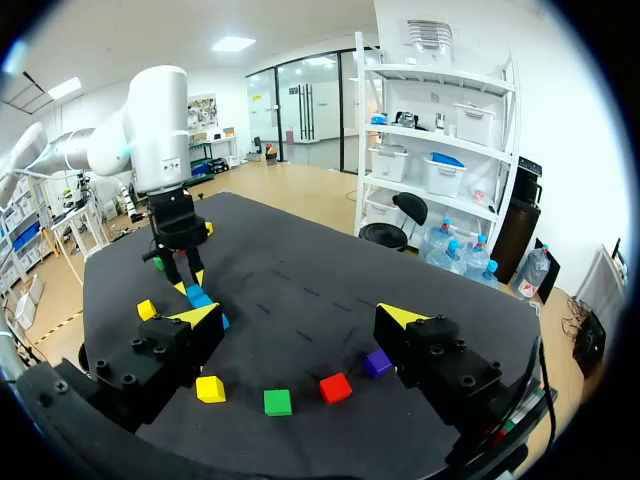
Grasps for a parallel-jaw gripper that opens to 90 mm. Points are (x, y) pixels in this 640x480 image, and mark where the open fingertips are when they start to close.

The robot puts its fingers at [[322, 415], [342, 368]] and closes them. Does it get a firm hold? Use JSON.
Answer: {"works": true}

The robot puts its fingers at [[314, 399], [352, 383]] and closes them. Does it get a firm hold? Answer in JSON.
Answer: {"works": true}

